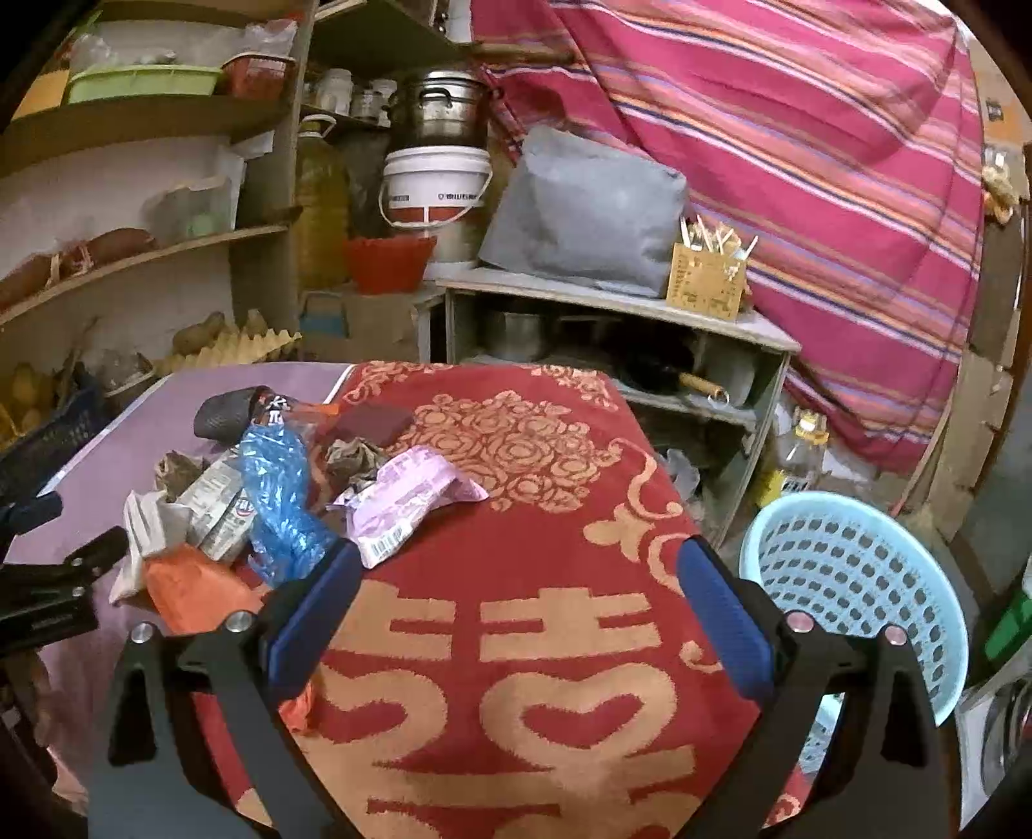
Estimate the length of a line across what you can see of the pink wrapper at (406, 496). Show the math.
Actual span ≈ 4.5 cm
Edge pixels: (386, 463), (421, 521)
Apparent span = sqrt((421 - 386)^2 + (521 - 463)^2) = 68 px
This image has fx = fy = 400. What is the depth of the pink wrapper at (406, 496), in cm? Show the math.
Distance from the camera = focal length * actual span / apparent span = 400 * 4.5 / 68 = 26.5 cm
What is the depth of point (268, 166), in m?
0.636
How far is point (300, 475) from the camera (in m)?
0.227
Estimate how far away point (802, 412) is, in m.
1.006
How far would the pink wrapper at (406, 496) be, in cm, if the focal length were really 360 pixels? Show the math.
Distance from the camera = focal length * actual span / apparent span = 360 * 4.5 / 68 = 23.8 cm
